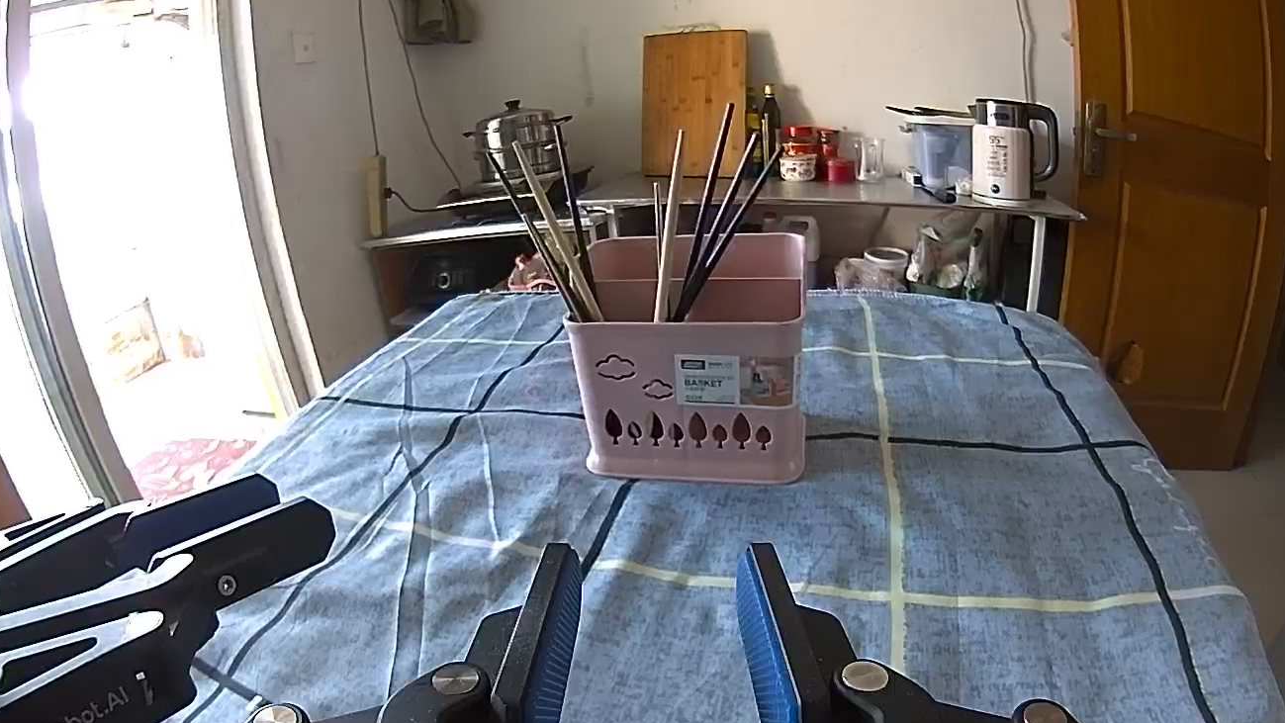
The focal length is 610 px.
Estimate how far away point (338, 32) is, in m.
1.271
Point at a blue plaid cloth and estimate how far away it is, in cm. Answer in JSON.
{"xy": [995, 538], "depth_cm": 30.1}
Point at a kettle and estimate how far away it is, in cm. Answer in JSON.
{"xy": [1001, 135], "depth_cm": 104.2}
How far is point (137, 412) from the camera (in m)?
2.413
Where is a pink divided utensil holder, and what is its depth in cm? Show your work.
Location: (698, 400)
Opposite edges: (573, 358), (799, 358)
Size in the image = 799 − 573 = 226 px
Actual size ≈ 13.8 cm
Depth = focal length × actual size ÷ size in the image = 610 × 13.8 ÷ 226 = 37.2 cm
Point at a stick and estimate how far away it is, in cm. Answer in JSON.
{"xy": [666, 274], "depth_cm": 33.7}
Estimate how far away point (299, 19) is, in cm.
113.9
